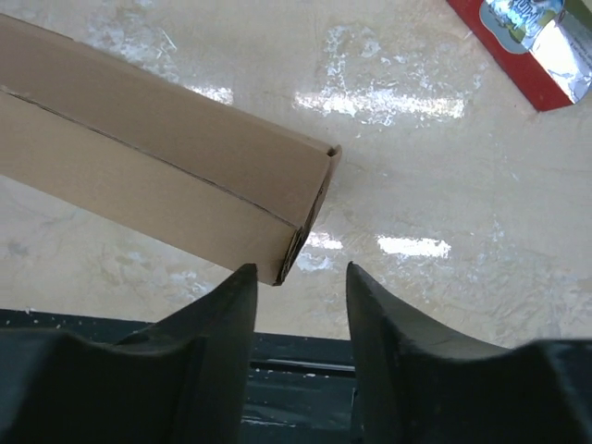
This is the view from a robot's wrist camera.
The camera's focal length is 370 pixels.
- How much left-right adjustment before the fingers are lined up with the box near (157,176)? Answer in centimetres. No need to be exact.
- About 6 centimeters left.
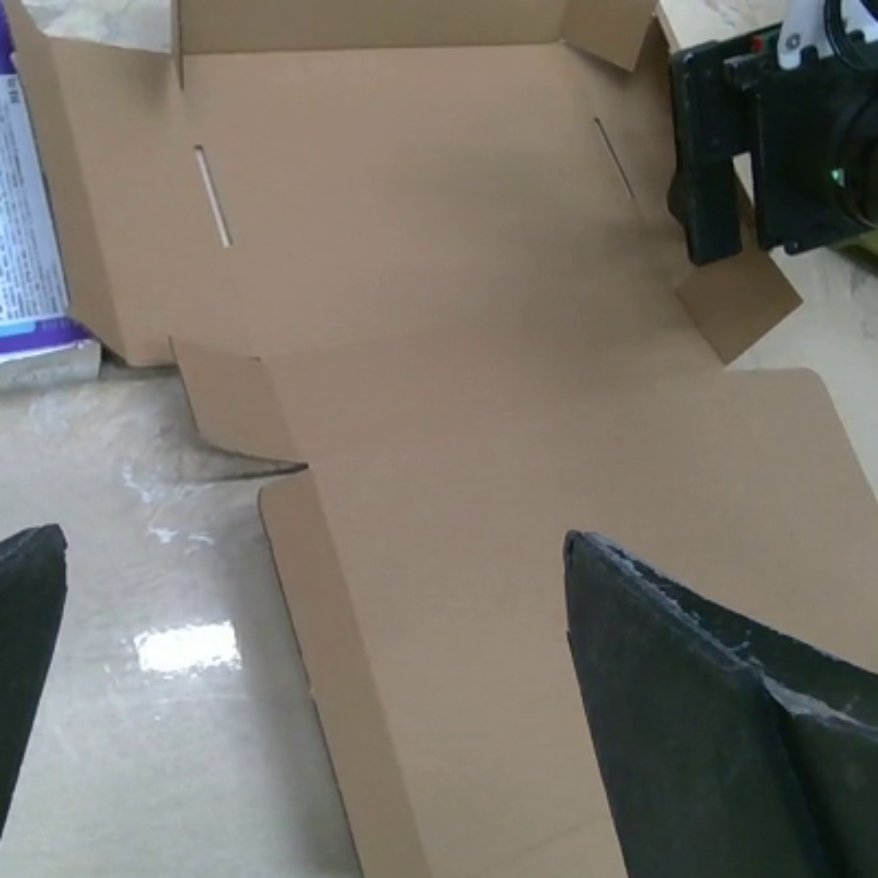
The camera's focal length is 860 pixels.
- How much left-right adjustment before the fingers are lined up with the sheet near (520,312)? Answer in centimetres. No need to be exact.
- About 10 centimeters right.
